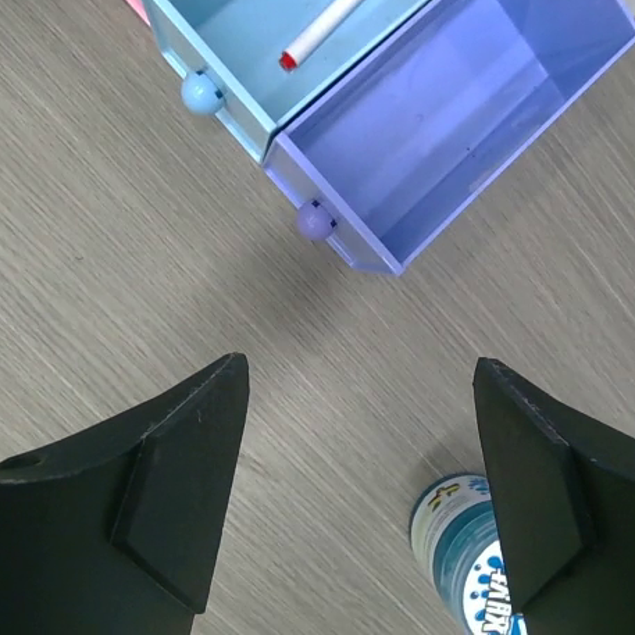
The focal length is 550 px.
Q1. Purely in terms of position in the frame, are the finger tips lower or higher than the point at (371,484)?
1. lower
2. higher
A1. 2

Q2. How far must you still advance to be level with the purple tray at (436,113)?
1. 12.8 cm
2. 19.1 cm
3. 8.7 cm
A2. 2

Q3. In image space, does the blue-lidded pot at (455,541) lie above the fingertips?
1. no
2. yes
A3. 1

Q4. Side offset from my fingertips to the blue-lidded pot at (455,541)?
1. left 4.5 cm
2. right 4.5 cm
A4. 2

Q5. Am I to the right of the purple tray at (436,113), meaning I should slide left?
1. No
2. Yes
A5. 1

